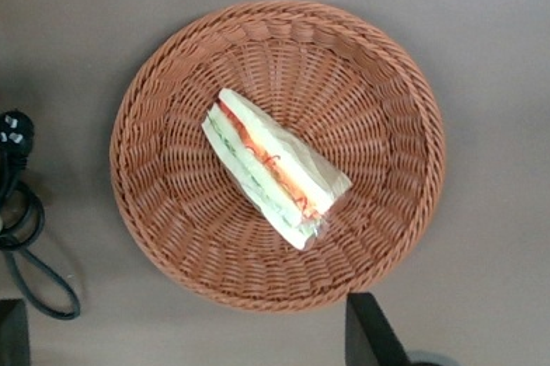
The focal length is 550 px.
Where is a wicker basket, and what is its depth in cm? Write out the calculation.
Position in the image: (330, 77)
Edges: (111, 156), (444, 156)
Span in pixels = 444 − 111 = 333 px
Physical span ≈ 28.9 cm
Depth = focal length × physical span / span in pixels = 550 × 28.9 / 333 = 47.7 cm
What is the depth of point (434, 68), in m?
0.509
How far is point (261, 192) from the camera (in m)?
0.439
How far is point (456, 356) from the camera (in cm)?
60.3
